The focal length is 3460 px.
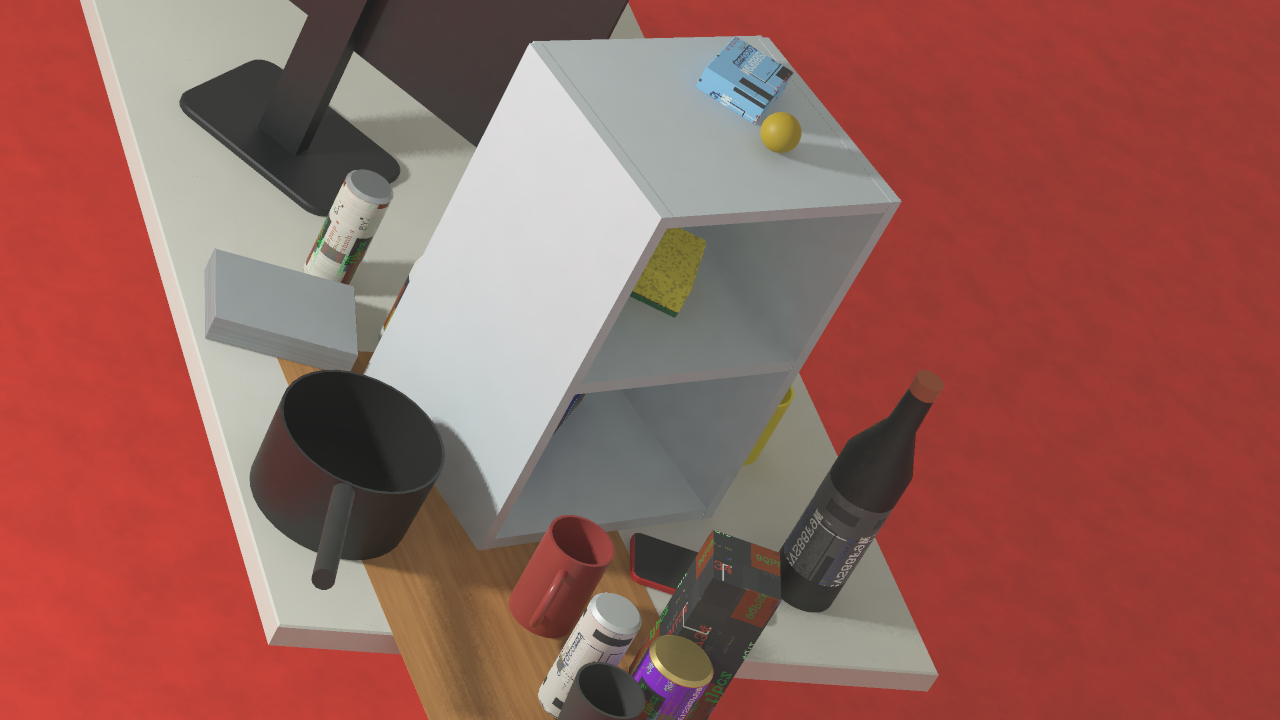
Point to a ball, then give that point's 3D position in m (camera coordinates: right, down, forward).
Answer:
(781,132), at (0.136, -0.219, 3.327)

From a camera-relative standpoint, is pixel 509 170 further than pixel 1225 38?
No

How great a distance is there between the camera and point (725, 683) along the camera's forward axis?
3319mm

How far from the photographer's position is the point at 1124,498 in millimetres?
5172

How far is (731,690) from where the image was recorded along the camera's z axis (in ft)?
14.642

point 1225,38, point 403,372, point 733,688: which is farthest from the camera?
point 1225,38

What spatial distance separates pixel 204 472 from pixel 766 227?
3.632 ft

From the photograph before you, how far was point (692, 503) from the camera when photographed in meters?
3.618

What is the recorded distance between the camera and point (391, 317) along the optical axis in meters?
3.602

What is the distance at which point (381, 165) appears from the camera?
3.845 metres

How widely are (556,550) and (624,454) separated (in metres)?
0.321

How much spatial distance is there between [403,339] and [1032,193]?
2.406 m

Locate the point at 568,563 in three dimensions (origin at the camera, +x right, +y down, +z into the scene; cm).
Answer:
(-6.9, 19.6, 332.6)

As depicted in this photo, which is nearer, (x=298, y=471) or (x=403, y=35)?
(x=298, y=471)

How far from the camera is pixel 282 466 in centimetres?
331.1

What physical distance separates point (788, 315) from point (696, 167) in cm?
28.2

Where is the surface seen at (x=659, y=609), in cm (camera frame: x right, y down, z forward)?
(2.0, 25.2, 349.1)

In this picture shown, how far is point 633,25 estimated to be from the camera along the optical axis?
4.315 m
